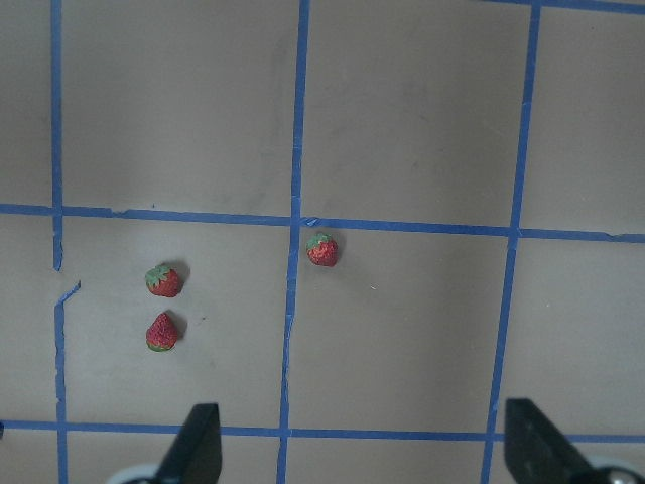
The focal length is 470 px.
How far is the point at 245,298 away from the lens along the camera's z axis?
49.9cm

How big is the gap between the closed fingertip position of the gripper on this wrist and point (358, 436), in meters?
0.399

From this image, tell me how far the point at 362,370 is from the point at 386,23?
36.3 cm

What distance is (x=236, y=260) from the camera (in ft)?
1.617

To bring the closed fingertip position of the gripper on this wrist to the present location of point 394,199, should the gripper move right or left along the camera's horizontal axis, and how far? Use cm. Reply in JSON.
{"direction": "right", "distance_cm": 6.2}

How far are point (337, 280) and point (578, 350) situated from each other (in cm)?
28.5

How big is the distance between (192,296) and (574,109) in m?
0.446

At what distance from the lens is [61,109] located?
18.23 inches

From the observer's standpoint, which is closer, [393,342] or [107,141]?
[107,141]

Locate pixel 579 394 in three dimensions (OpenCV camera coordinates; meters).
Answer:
(0.292, 0.172, 0.531)

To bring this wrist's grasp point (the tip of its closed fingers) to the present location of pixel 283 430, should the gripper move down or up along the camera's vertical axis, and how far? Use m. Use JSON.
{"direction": "down", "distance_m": 0.150}

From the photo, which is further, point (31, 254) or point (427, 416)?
point (427, 416)

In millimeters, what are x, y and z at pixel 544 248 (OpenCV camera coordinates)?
(239, 5, 506)

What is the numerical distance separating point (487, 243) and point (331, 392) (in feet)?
0.773

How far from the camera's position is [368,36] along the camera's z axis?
0.468 meters

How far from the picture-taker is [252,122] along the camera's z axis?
1.555ft

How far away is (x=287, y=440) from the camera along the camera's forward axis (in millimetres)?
523

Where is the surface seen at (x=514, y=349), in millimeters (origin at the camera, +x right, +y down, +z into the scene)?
(212, 118, 521)

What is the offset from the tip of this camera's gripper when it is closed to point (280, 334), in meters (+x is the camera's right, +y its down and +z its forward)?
(-0.059, 0.040, 0.345)

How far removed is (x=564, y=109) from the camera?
48.6 cm

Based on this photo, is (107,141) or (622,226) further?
(622,226)

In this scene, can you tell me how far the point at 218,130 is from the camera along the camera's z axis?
0.473 metres

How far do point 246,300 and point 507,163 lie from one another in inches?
12.27

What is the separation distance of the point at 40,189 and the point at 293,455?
0.391m

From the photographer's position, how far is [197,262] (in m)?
0.491
